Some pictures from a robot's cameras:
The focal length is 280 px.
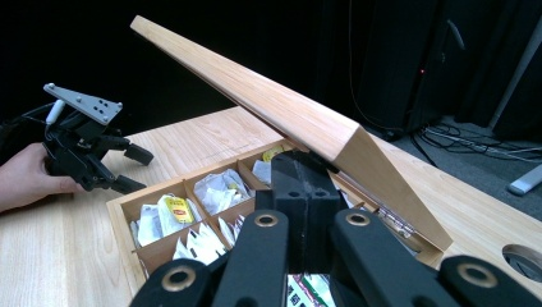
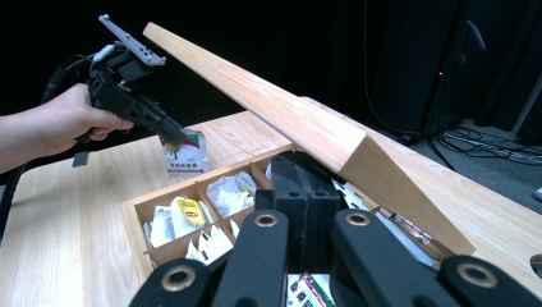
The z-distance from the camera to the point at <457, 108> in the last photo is 1.77 m.
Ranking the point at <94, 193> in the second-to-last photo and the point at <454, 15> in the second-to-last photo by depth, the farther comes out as the point at <454, 15> in the second-to-last photo.
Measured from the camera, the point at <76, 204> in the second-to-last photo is 0.38 m away.
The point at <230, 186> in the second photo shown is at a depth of 0.32 m.
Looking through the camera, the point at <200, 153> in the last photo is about 0.42 m away.
